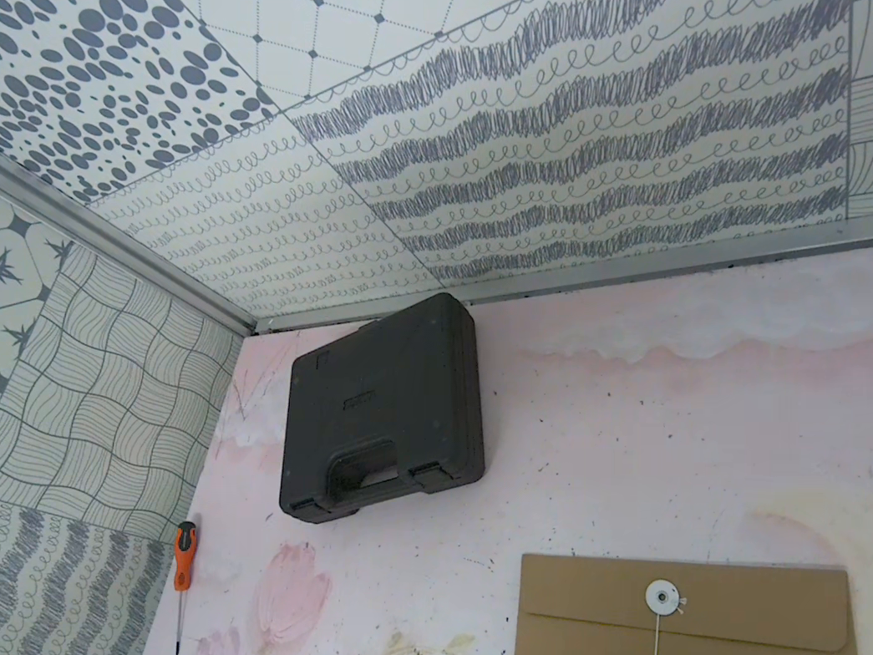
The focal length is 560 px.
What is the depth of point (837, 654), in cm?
36.2
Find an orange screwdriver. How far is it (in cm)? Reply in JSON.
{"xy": [185, 545], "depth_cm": 75.5}
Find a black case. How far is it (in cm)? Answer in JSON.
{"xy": [386, 413], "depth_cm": 57.1}
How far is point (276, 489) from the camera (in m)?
0.720
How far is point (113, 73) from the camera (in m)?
0.502
